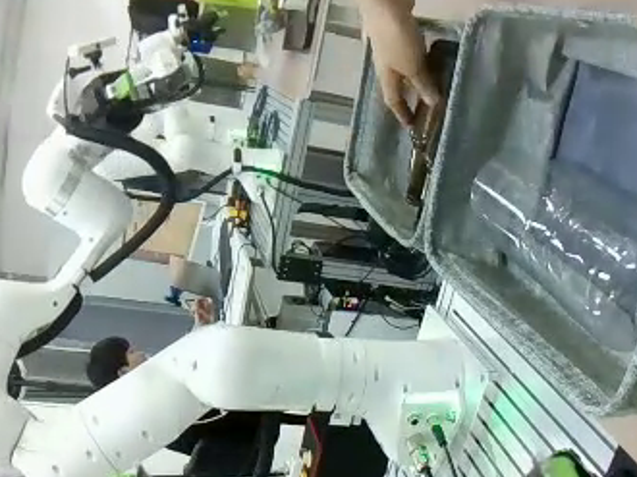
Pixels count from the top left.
Query: Compare the depth of the spot at pixel x=435, y=14 and the spot at pixel x=4, y=62; which is closer to the camera? Use a full sentence.
Result: The nearer to the camera, of the spot at pixel x=435, y=14 and the spot at pixel x=4, y=62, is the spot at pixel x=435, y=14.
Query: Where along the depth axis is the spot at pixel x=271, y=290, counting from the camera? Use a full sentence.
Result: The camera's distance to the spot at pixel x=271, y=290 comes out to 236 cm.
Query: Can you measure the spot at pixel x=271, y=290 to the spot at pixel x=87, y=211? Use a full sentence.
Result: The estimated distance from the spot at pixel x=87, y=211 to the spot at pixel x=271, y=290 is 139 cm.
Query: the spot at pixel x=348, y=464 or the spot at pixel x=244, y=190 nearer to camera
Use a full sentence.
Result: Between the spot at pixel x=348, y=464 and the spot at pixel x=244, y=190, the one more in the foreground is the spot at pixel x=348, y=464.
Query: Check whether the distance from the camera to the spot at pixel x=392, y=280 exceeds 500 cm. (yes/no)
Result: No
Query: I want to know how far the spot at pixel x=87, y=211 is from the camera. Use a full sentence.
Result: The spot at pixel x=87, y=211 is at a depth of 99 cm.
